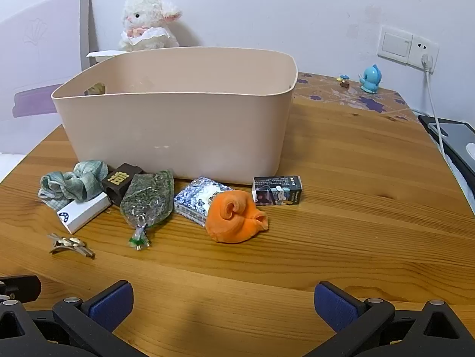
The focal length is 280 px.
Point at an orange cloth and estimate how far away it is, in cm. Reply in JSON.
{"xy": [234, 219], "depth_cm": 25.3}
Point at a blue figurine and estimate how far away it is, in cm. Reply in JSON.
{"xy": [371, 80], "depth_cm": 54.9}
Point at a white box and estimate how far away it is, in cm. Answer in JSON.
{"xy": [74, 214], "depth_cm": 28.0}
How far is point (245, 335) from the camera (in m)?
0.208
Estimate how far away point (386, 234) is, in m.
0.274
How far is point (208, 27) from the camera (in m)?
0.610
